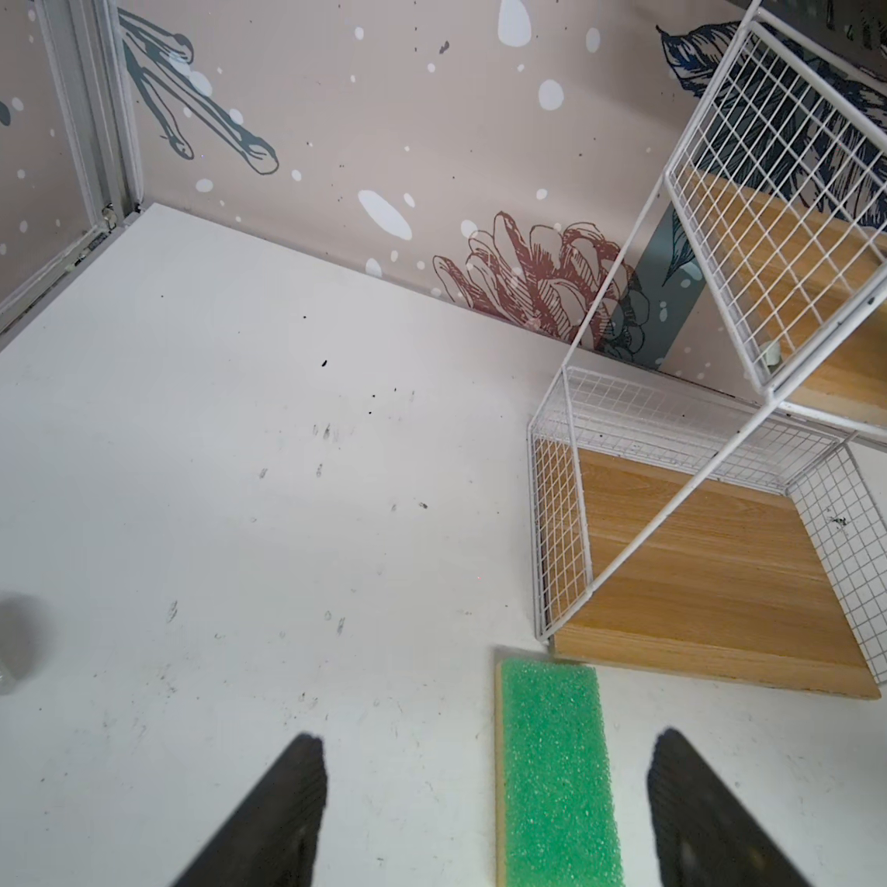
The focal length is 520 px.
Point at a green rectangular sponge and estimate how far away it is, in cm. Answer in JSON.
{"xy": [557, 826], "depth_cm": 29.3}
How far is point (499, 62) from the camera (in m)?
0.47
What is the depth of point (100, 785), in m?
0.26
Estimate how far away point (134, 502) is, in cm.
34.7
